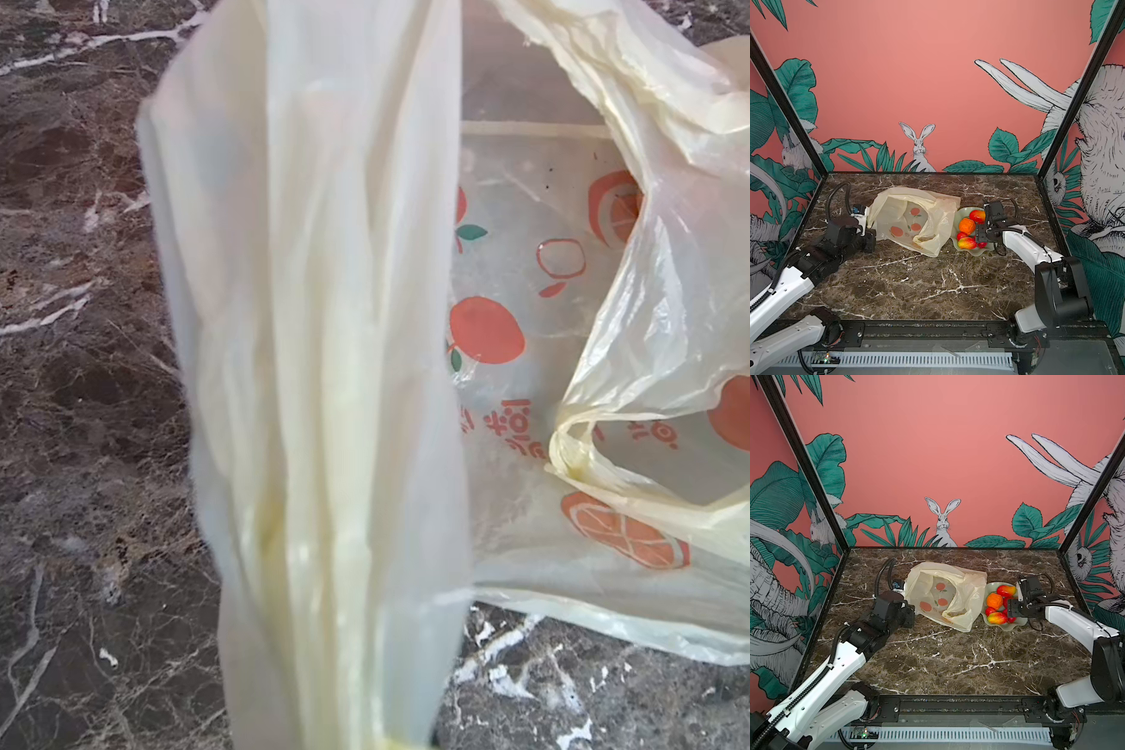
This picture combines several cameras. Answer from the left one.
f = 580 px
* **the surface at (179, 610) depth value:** 0.267 m
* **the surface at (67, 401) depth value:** 0.293 m
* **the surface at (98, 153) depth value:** 0.346 m
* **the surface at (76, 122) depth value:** 0.352 m
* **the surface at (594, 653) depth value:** 0.282 m
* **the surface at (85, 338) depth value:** 0.305 m
